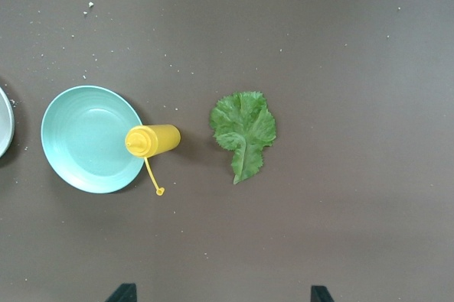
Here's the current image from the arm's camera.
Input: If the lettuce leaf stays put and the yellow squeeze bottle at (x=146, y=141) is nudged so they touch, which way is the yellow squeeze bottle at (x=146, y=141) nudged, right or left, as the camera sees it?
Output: right
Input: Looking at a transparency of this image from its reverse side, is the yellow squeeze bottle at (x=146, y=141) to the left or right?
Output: right
